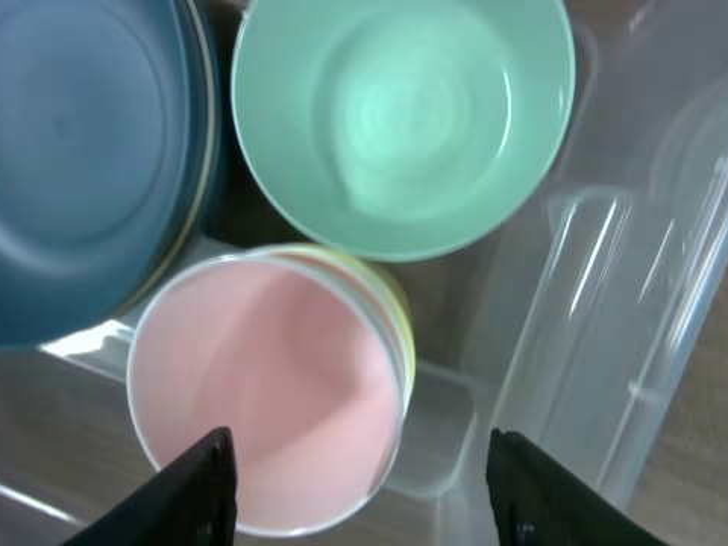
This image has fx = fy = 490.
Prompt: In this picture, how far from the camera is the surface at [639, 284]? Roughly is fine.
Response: Its depth is about 9 in.

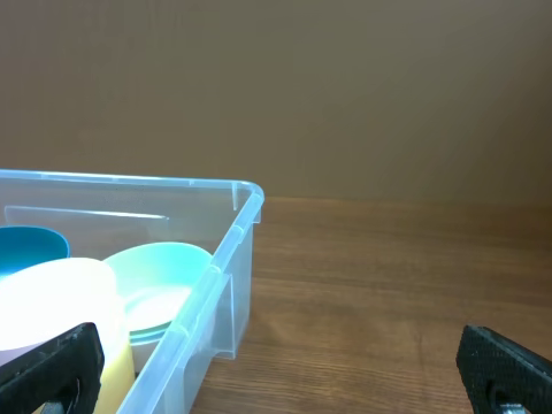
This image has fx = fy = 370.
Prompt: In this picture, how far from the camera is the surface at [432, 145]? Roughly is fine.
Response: Its depth is about 22 in.

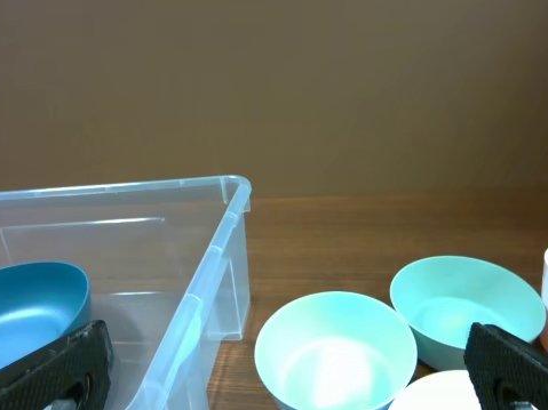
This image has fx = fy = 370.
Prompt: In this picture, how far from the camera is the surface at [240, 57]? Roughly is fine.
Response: Its depth is about 22 in.

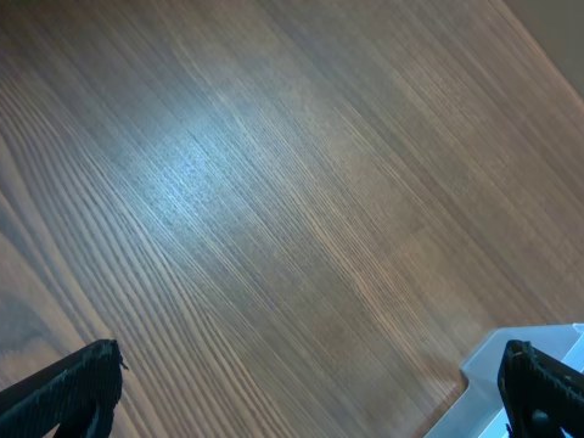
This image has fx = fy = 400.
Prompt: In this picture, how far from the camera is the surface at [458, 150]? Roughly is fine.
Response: Its depth is about 17 in.

